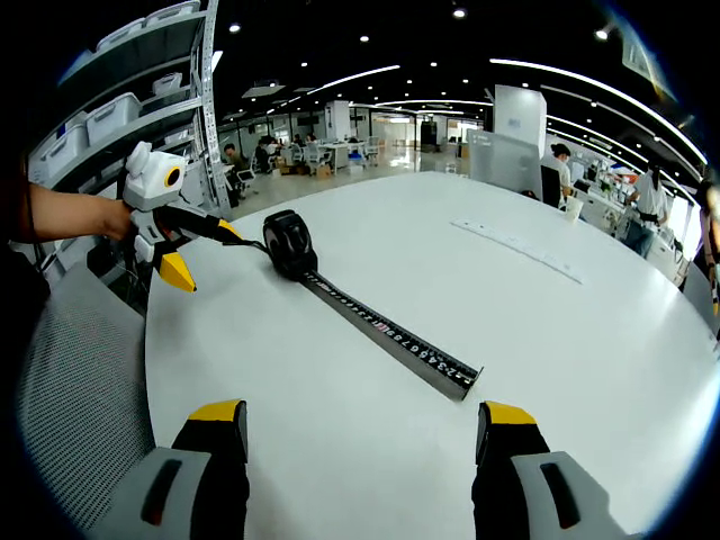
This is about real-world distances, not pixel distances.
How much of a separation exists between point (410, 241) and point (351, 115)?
6474mm

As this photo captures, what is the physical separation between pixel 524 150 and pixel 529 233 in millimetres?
852

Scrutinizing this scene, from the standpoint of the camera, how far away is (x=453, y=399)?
170mm

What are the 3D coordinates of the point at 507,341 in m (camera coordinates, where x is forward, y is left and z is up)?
(0.212, -0.152, -0.055)

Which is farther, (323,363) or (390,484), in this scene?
(323,363)

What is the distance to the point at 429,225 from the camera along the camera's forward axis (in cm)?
45.0

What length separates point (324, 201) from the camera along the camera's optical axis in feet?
2.04

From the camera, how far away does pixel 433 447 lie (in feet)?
0.46

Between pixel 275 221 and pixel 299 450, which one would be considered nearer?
pixel 299 450

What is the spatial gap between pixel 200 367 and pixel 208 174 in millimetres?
1189

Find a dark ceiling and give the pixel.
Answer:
[371, 46]

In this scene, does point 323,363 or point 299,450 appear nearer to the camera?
point 299,450

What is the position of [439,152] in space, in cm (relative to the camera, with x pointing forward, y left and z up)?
(483.1, -183.6, 326.1)

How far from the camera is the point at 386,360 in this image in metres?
0.21

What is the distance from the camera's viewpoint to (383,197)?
621mm

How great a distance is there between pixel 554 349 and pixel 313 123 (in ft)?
22.20

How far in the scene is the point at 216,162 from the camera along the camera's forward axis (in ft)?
2.62

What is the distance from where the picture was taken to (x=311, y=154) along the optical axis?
4.56 meters
